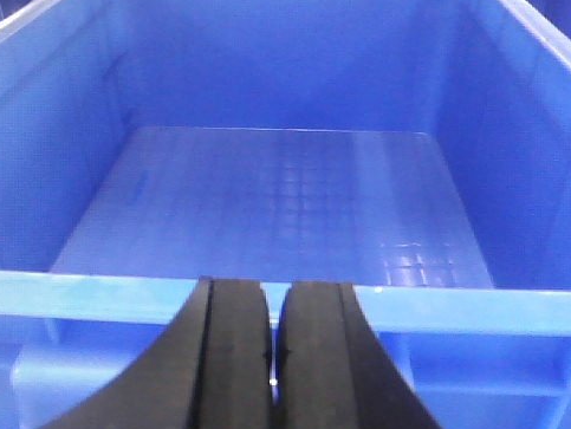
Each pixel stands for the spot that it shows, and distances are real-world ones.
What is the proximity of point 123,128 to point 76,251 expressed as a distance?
154 mm

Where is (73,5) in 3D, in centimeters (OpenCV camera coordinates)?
(-14.5, -14.4, 39.1)

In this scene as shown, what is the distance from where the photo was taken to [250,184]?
1.556ft

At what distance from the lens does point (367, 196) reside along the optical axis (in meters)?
0.463

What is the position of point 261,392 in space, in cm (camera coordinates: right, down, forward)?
(-0.3, 2.5, 8.4)

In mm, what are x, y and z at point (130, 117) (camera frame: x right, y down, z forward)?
(-141, -88, 521)

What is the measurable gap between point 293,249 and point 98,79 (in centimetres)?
20.3

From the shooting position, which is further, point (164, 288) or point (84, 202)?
point (84, 202)

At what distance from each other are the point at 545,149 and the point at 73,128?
300 mm

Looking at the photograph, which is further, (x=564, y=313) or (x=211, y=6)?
(x=211, y=6)

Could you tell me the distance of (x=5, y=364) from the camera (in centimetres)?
16.2

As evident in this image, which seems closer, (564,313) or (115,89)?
(564,313)

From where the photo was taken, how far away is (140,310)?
0.146m

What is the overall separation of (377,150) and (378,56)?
8.2 centimetres

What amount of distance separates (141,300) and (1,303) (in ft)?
0.116

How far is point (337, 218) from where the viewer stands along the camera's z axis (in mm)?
439

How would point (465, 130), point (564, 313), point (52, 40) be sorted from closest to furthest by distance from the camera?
point (564, 313), point (52, 40), point (465, 130)

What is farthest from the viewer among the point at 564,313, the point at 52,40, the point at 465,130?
the point at 465,130

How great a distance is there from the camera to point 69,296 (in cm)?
14.9

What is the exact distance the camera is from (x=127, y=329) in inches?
6.26

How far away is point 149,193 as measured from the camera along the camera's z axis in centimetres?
46.0

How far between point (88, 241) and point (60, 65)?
0.120 metres

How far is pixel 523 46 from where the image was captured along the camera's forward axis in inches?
13.43
